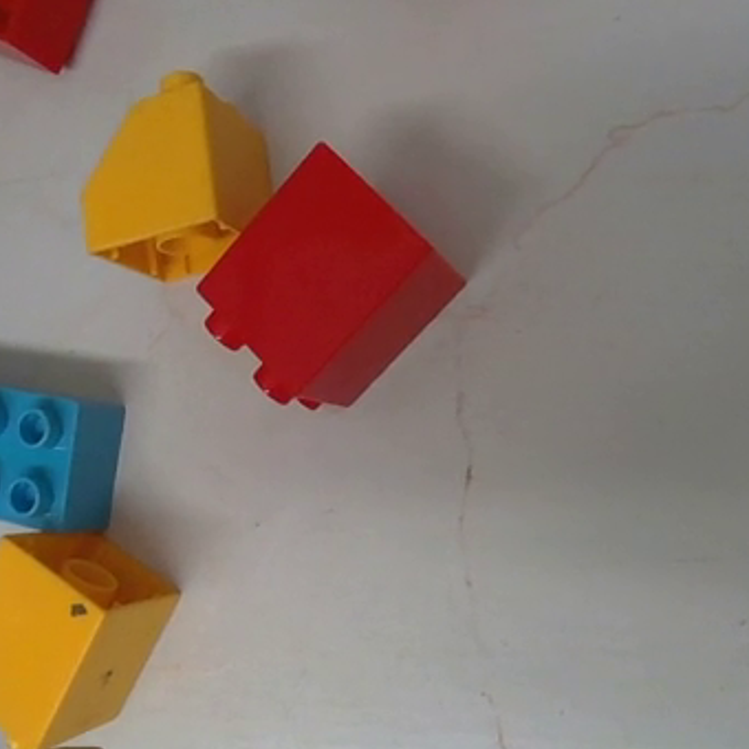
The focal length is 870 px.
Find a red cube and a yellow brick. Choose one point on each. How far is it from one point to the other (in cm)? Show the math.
Red cube: at (329, 285), depth ≈ 16.4 cm
Yellow brick: at (69, 615), depth ≈ 18.5 cm
Gap across the image ≈ 8.6 cm
Depth gap = 18.5 - 16.4 = 2.1 cm
Total distance = sqrt(gap across the image^2 + depth gap^2) = sqrt(8.6^2 + 2.1^2) = 8.9 cm
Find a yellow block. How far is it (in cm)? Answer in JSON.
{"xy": [181, 177], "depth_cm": 17.5}
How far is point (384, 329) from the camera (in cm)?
17.1
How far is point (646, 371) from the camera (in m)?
0.175
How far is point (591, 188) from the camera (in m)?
0.178
